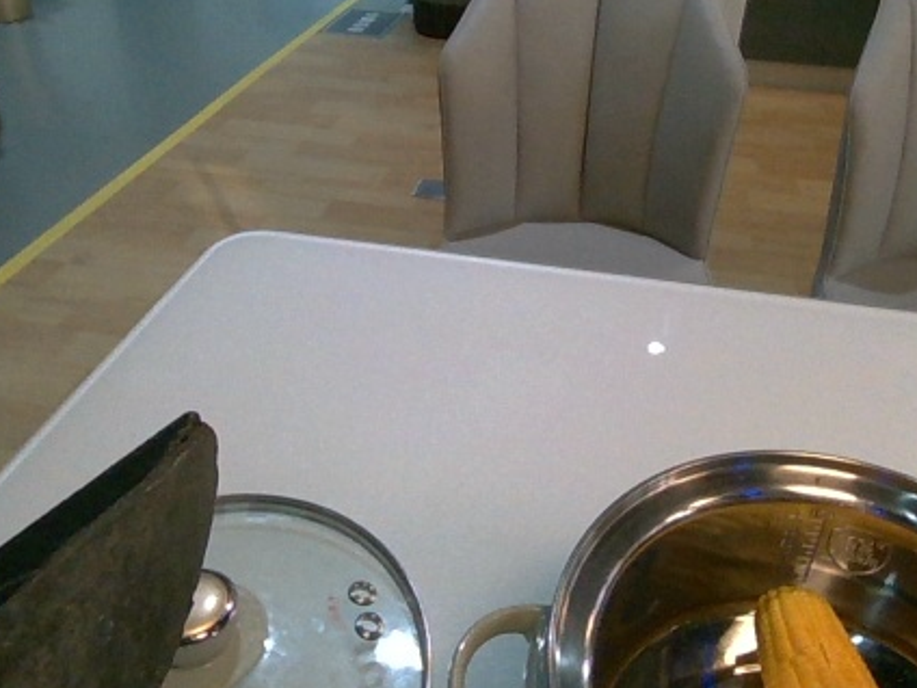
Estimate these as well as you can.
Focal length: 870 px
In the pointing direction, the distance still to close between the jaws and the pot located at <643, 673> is 16.6 centimetres.
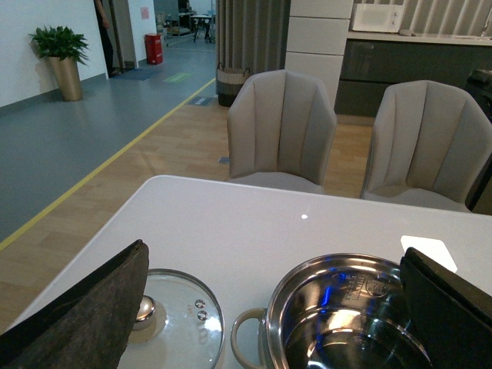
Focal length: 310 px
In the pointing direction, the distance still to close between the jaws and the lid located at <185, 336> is 20.6 centimetres.
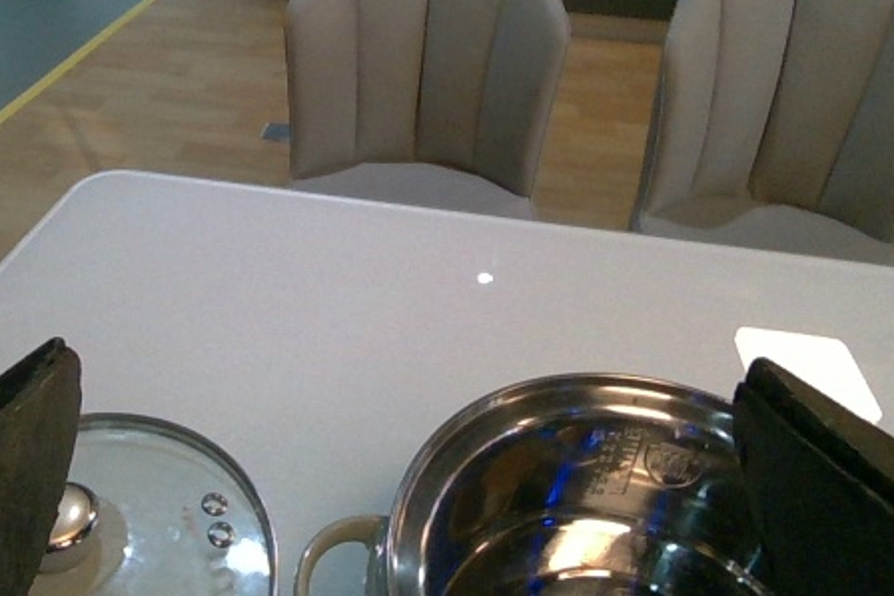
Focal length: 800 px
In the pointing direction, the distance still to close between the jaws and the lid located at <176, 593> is 20.5 centimetres.
